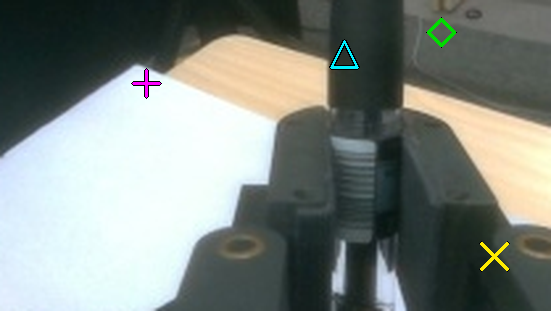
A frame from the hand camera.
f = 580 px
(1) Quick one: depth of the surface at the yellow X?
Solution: 6.8 centimetres
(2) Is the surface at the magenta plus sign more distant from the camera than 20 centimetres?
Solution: yes
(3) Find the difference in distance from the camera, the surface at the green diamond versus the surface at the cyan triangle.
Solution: 156.8 centimetres
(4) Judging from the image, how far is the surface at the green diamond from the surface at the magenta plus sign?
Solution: 138.9 centimetres
